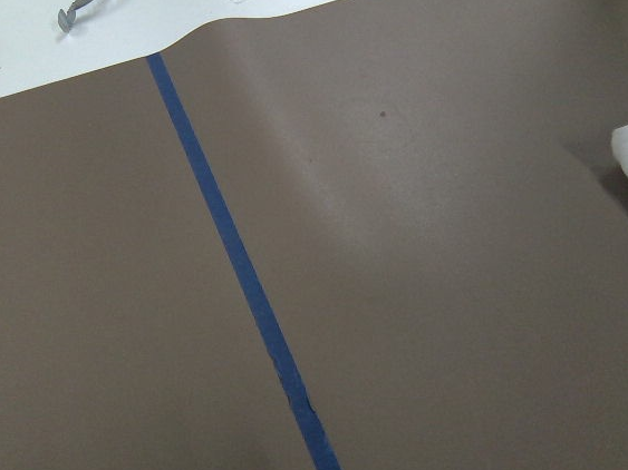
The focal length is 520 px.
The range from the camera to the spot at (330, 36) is 14.8 inches.
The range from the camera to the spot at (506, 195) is 12.1 inches.
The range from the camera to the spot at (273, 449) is 9.2 inches.
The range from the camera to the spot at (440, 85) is 13.8 inches.
